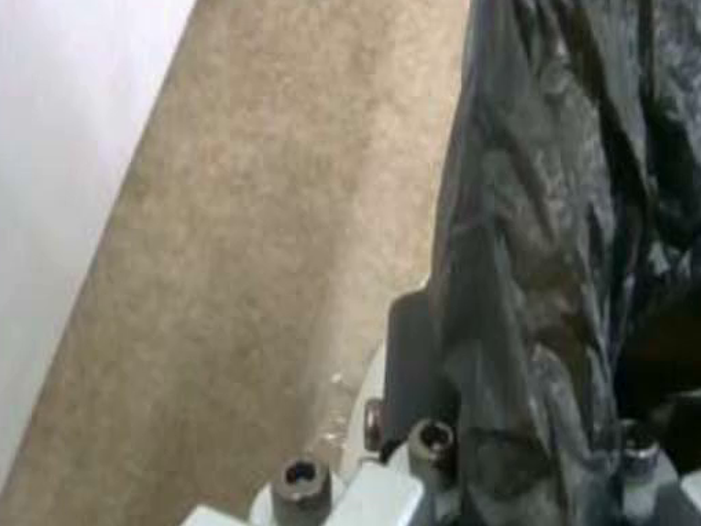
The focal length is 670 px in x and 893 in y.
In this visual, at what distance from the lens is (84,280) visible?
16.00 inches

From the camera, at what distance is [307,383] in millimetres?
420

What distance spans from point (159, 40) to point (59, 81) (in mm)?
126

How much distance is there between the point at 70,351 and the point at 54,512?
70mm

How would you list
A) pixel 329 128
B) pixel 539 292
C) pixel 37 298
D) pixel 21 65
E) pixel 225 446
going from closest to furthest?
pixel 539 292 → pixel 21 65 → pixel 37 298 → pixel 225 446 → pixel 329 128

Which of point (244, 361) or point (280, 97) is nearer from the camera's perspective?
point (244, 361)

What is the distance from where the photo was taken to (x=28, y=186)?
32.1cm

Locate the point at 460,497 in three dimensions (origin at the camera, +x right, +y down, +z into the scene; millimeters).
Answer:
(15, 24, 91)

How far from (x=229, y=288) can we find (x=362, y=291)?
0.086 m

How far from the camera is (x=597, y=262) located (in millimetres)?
93

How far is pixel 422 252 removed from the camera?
1.558ft

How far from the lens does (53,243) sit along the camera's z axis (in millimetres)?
355

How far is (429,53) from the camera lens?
559mm

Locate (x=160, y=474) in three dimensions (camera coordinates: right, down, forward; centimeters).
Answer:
(-10.3, 8.8, 38.3)

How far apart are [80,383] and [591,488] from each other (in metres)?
0.362

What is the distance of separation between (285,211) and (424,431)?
0.375 meters

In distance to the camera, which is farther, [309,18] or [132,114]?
[309,18]

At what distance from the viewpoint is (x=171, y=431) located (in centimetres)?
39.4

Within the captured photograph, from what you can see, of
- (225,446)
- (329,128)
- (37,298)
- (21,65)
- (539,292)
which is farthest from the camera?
(329,128)

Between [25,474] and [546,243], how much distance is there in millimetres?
352

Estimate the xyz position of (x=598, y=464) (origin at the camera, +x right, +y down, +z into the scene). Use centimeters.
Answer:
(3.3, 2.0, 8.6)

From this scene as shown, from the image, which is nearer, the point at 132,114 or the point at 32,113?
the point at 32,113

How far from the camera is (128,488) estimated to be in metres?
0.378
